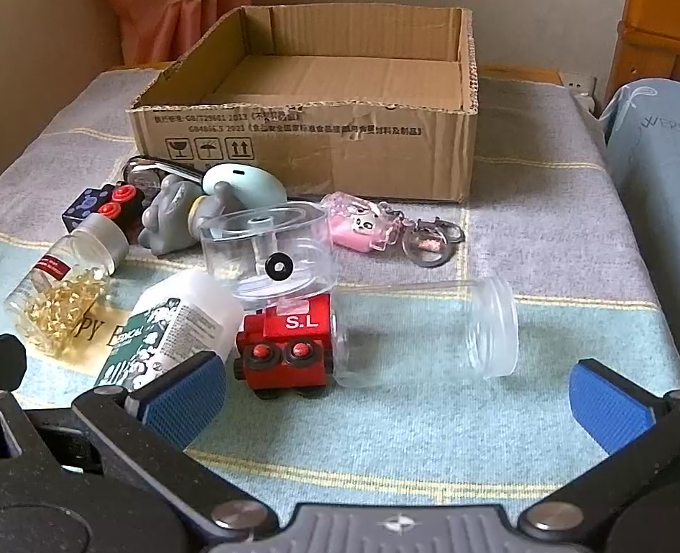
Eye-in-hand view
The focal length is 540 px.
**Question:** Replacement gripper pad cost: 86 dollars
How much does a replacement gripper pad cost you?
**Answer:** A replacement gripper pad costs 86 dollars.

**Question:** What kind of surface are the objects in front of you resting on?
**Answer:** A blue and grey cloth with yellow stripes

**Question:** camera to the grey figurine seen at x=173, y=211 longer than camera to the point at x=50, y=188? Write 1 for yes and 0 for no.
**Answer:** 0

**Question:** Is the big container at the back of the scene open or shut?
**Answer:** It is open at the top.

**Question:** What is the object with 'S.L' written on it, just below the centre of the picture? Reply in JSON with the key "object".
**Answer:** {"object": "red toy vehicle"}

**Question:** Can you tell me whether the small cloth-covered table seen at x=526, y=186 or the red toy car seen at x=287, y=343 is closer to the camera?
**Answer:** red toy car

